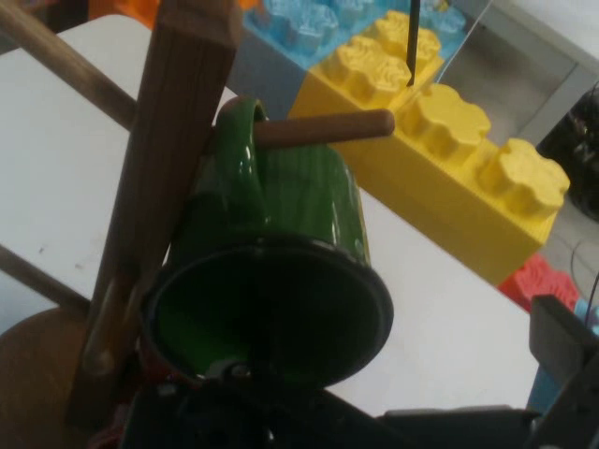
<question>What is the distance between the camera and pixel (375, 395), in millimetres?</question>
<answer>473</answer>
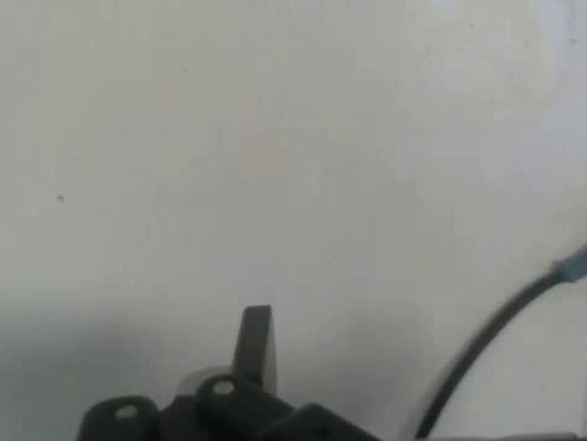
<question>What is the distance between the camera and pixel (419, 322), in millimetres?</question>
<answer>306</answer>
